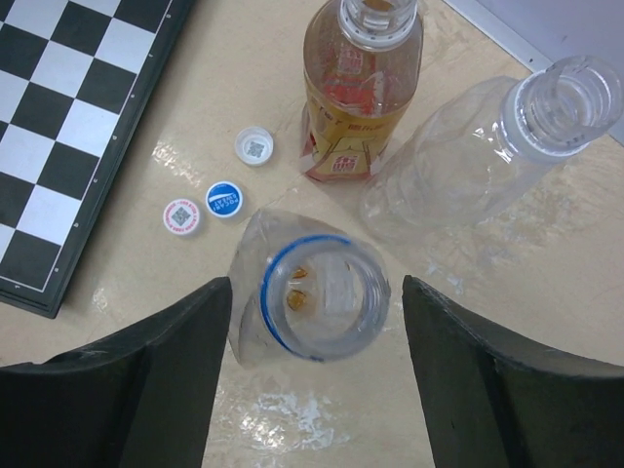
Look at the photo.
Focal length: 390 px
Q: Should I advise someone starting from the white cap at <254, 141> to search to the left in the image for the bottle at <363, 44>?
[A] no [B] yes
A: [A]
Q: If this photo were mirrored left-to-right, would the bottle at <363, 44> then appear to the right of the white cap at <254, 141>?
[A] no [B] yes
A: [A]
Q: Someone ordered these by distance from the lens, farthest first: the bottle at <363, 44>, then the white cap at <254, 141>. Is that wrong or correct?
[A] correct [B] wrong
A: [B]
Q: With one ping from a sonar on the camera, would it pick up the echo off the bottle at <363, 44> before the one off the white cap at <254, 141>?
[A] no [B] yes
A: [B]
